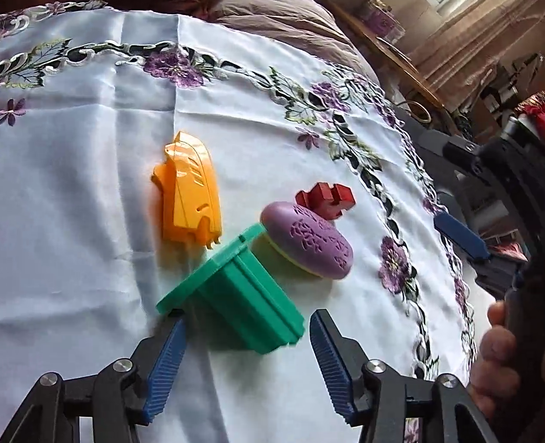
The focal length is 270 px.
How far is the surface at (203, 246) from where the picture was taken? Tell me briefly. The surface at (203, 246) sits about 15.1 cm away.
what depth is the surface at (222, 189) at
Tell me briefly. Roughly 17.8 cm from the viewpoint.
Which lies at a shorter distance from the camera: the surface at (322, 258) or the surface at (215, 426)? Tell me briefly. Should be the surface at (215, 426).
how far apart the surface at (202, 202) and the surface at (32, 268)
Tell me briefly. I get 10.2 cm.
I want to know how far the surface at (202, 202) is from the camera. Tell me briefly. Around 13.8 cm.
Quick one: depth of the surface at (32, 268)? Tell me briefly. It's 9.2 cm away.
